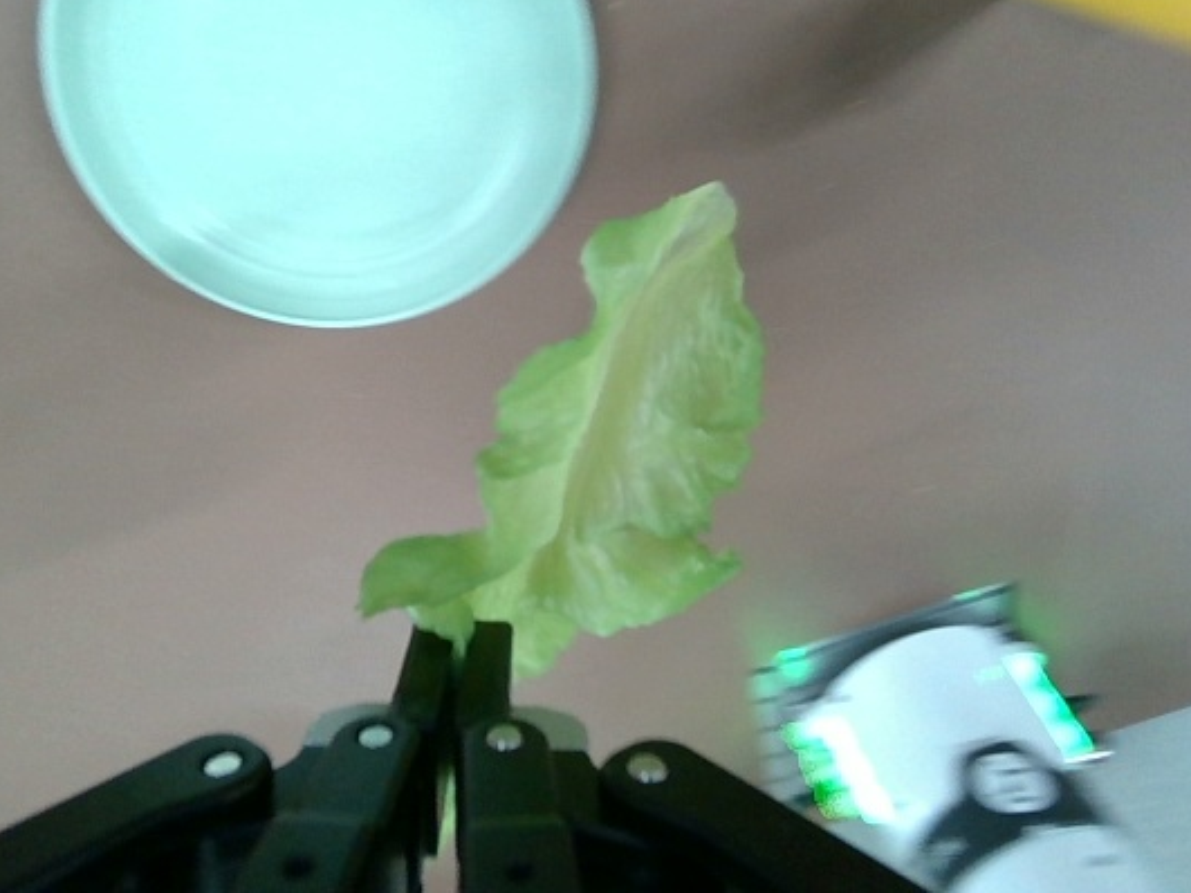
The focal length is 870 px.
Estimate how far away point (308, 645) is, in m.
0.521
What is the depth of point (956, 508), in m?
0.565
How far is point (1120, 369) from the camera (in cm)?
52.3
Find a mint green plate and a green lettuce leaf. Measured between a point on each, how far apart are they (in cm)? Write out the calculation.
Mint green plate: at (321, 63), depth ≈ 34.0 cm
Green lettuce leaf: at (624, 422), depth ≈ 14.6 cm
Gap in the image plane ≈ 15.9 cm
Depth gap = 34.0 - 14.6 = 19.4 cm
Straight-line distance = sqrt(gap in the image plane^2 + depth gap^2) = sqrt(15.9^2 + 19.4^2) = 25.1 cm
